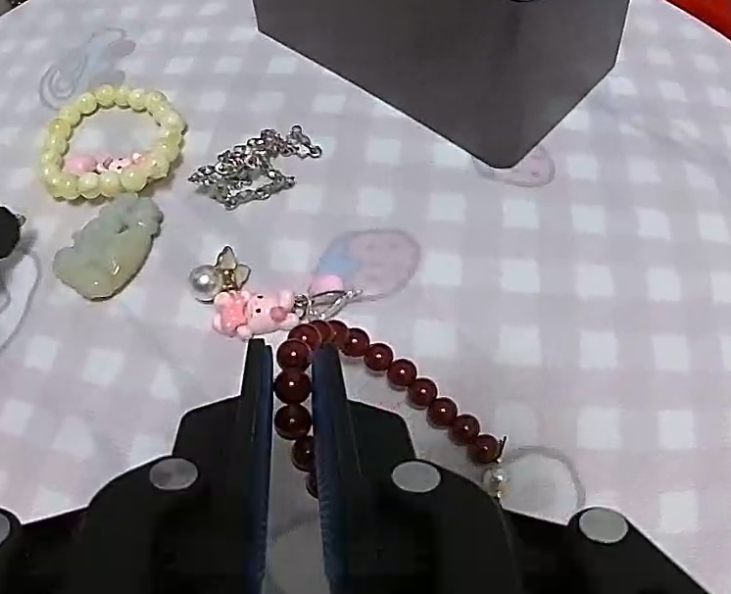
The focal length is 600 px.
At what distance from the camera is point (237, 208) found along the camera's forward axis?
0.203 meters

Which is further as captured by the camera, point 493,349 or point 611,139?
point 611,139

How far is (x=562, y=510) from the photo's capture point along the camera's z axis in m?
0.146

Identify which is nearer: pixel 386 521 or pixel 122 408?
pixel 386 521

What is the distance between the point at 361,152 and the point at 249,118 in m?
0.049

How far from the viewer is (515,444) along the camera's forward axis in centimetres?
15.7

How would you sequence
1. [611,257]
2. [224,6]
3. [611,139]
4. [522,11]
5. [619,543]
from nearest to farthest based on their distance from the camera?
1. [619,543]
2. [522,11]
3. [611,257]
4. [611,139]
5. [224,6]

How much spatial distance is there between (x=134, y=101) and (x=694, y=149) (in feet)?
0.752

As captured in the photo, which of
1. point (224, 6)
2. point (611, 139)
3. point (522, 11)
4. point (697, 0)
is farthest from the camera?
point (697, 0)

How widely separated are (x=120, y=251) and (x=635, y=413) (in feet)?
0.550

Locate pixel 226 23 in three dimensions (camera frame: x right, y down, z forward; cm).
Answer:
(-6.5, -13.1, 26.4)

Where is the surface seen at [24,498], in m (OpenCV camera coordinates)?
(-0.096, 0.063, 0.150)

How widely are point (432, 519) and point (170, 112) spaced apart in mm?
204

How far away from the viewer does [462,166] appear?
0.684ft

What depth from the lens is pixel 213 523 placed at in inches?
2.83

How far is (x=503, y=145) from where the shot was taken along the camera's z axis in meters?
0.199

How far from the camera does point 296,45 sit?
0.800 feet

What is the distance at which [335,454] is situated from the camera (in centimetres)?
8.6

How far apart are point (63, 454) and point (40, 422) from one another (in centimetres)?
1.4

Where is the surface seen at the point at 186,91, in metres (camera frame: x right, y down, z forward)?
(-0.075, -0.087, 0.239)

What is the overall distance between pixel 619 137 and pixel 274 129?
5.24 inches

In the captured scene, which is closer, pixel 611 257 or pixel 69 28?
pixel 611 257

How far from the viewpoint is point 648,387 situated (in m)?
0.161
